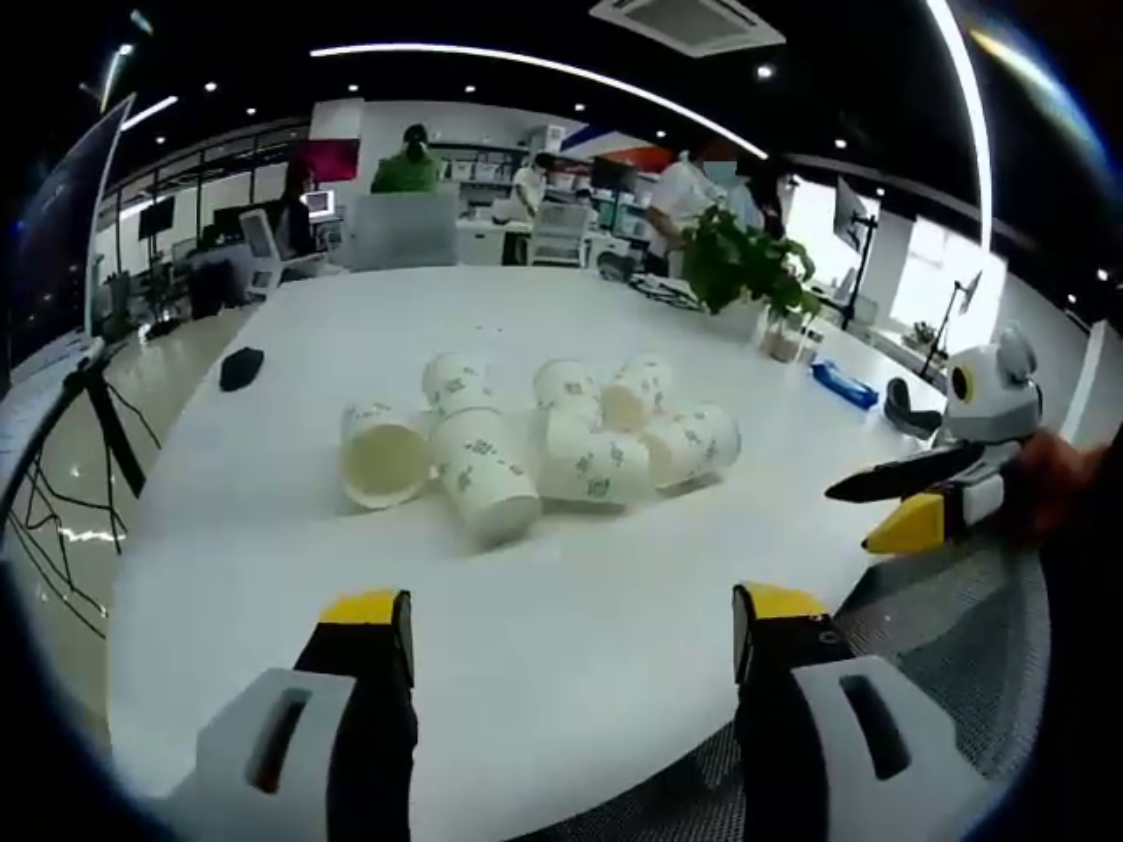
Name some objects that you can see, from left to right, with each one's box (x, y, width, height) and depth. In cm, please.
1. white office chair: [333, 191, 125, 81]; 122.4 cm
2. white paper cup: [340, 403, 92, 106]; 25.4 cm
3. white paper cup: [423, 353, 75, 64]; 32.7 cm
4. white paper cup: [430, 409, 112, 135]; 23.2 cm
5. white office chair: [528, 202, 63, 66]; 278.6 cm
6. white paper cup: [533, 360, 69, 66]; 35.0 cm
7. white paper cup: [539, 410, 114, 95]; 26.8 cm
8. black computer monitor: [591, 158, 44, 33]; 328.3 cm
9. white paper cup: [602, 354, 70, 78]; 39.1 cm
10. white paper cup: [640, 403, 100, 85]; 31.9 cm
11. green potted plant: [683, 205, 138, 134]; 72.0 cm
12. blue plastic packet: [811, 361, 68, 49]; 62.9 cm
13. black computer monitor: [833, 177, 39, 77]; 141.7 cm

